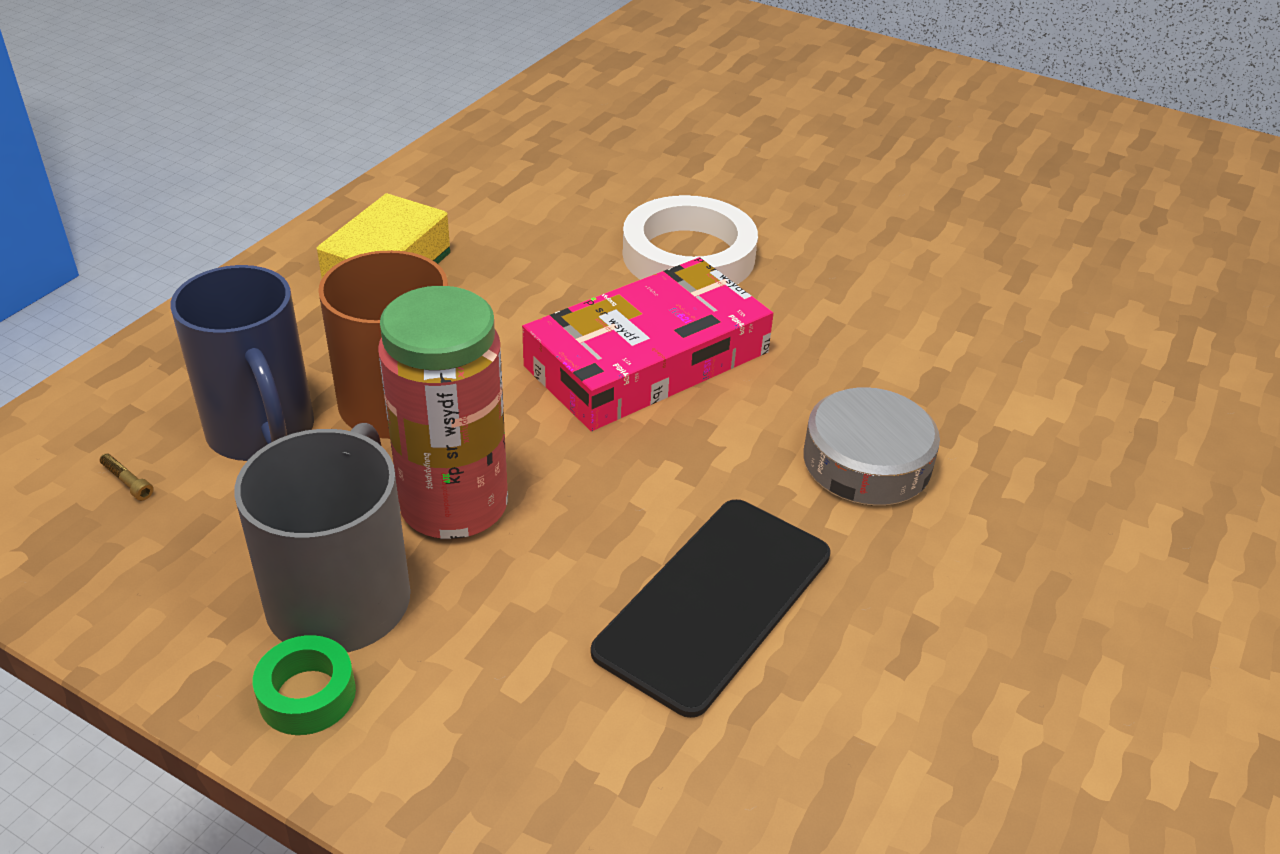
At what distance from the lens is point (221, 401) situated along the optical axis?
763 millimetres

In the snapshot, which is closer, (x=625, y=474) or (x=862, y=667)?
(x=862, y=667)

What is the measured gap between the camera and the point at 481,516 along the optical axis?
73.9 centimetres

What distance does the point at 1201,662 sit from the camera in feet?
2.293

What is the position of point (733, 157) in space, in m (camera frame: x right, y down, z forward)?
(0.086, -0.247, 1.120)

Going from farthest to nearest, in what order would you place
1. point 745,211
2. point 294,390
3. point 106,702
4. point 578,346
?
point 745,211, point 578,346, point 294,390, point 106,702

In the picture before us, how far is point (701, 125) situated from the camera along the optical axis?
3.821 feet

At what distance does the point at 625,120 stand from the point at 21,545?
2.196 feet

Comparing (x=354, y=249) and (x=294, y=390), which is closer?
(x=294, y=390)

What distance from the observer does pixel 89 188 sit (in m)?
2.438

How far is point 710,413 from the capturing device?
0.848 metres

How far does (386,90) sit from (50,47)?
0.838 m

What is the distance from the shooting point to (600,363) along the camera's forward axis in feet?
2.705

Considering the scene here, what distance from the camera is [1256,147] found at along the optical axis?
3.845ft

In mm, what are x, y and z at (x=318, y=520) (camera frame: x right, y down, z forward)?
(-189, 55, 720)

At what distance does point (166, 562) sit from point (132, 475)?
0.074 meters

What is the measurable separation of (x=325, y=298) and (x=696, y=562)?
29.2cm

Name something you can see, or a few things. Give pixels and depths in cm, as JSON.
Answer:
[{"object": "can", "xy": [871, 446], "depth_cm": 77.5}]
